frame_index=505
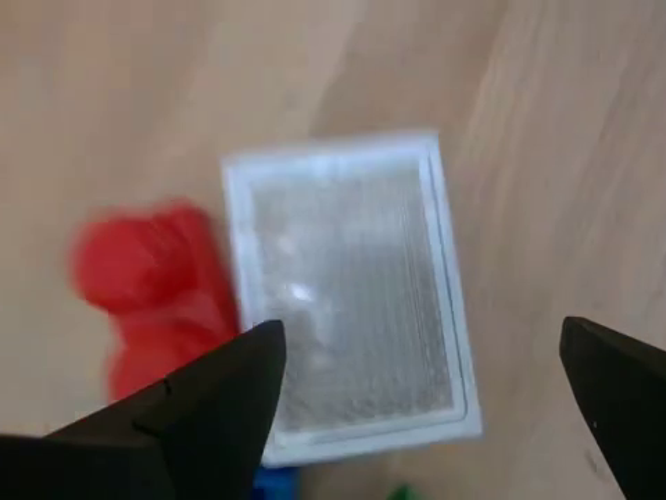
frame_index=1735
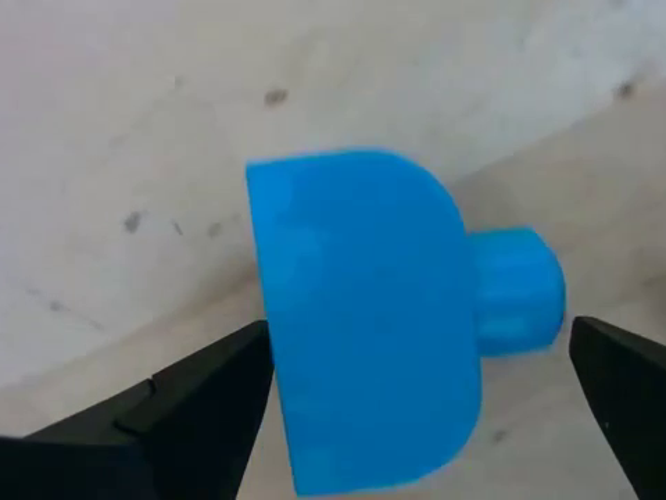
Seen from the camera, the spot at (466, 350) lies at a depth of 78 millimetres.
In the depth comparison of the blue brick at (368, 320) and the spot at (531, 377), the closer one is the blue brick at (368, 320).
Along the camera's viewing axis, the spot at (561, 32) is 102 millimetres out.
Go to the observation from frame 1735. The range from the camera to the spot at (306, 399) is 78 millimetres.
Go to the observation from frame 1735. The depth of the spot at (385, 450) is 78 millimetres.
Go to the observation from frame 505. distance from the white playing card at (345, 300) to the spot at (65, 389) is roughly 81 millimetres
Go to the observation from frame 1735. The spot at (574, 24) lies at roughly 101 millimetres from the camera.
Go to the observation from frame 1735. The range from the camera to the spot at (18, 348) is 116 millimetres.
